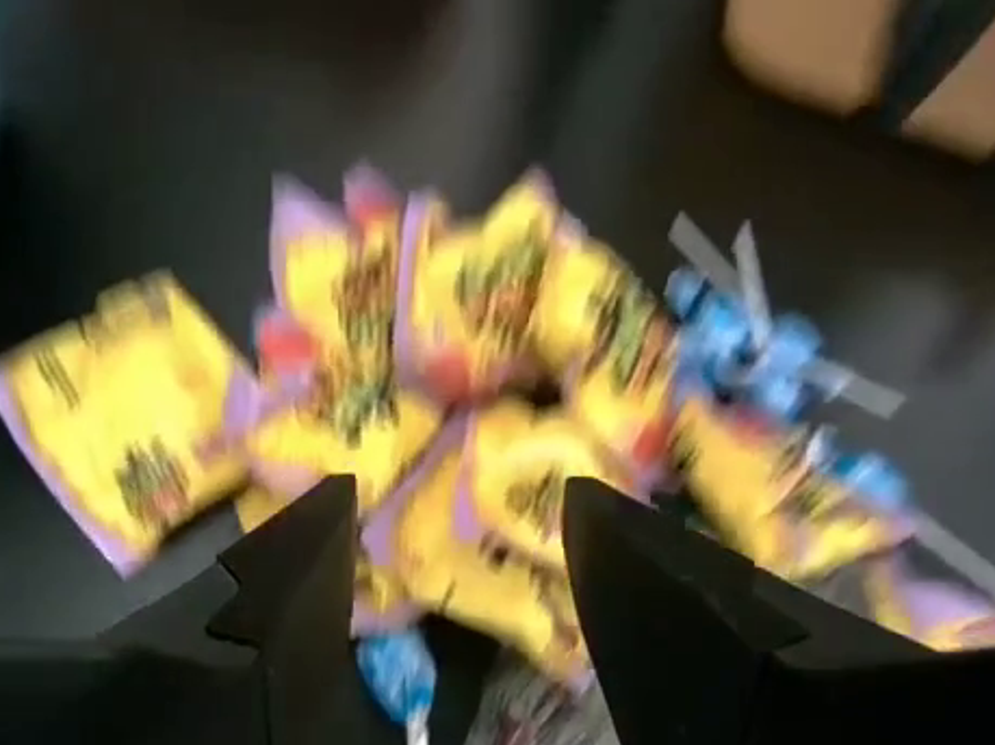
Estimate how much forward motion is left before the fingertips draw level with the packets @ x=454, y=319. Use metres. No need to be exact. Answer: 0.13 metres.
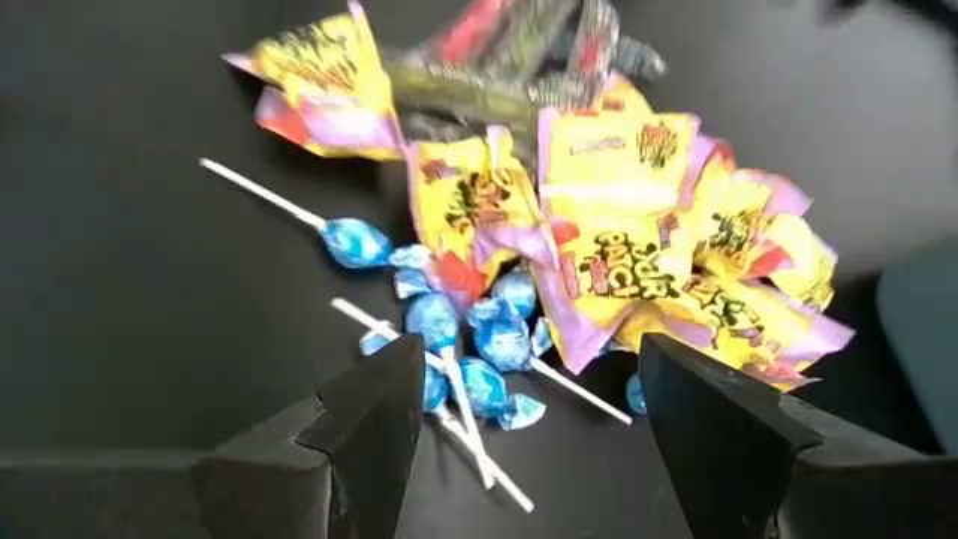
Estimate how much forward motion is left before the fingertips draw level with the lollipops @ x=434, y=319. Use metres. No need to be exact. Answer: 0.08 metres.
